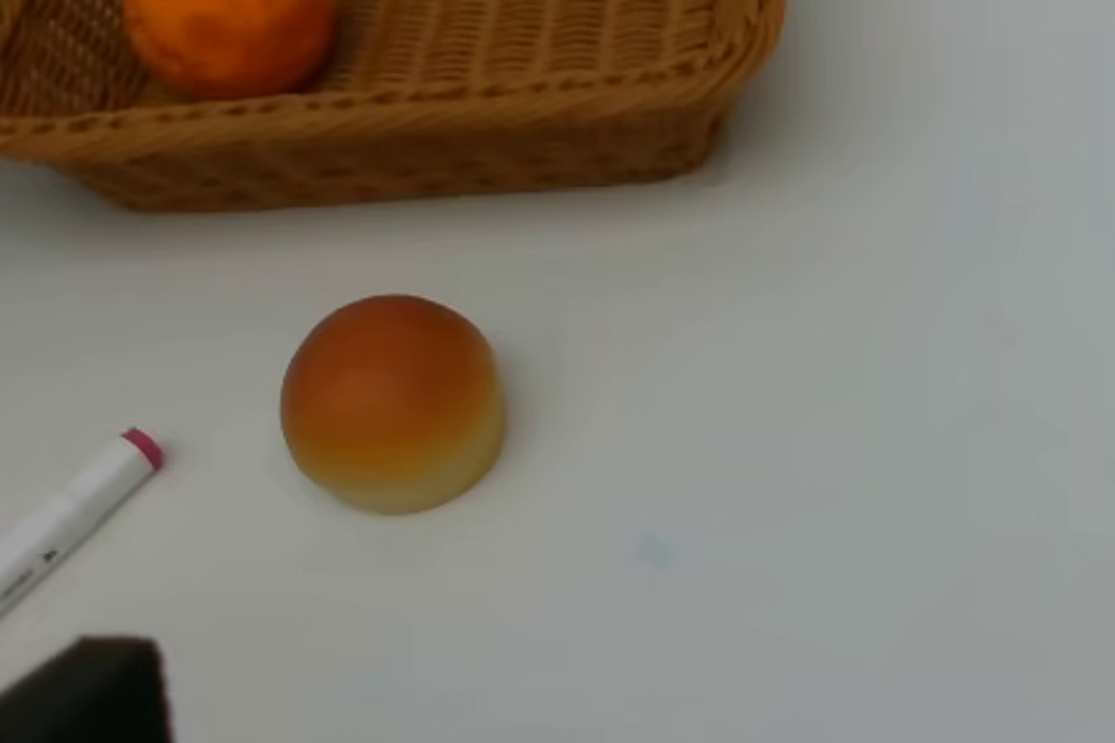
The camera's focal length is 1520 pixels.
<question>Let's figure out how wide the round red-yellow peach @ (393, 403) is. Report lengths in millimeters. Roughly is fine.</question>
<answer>66 millimetres.</answer>
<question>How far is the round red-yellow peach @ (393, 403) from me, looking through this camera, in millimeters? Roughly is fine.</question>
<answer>436 millimetres.</answer>
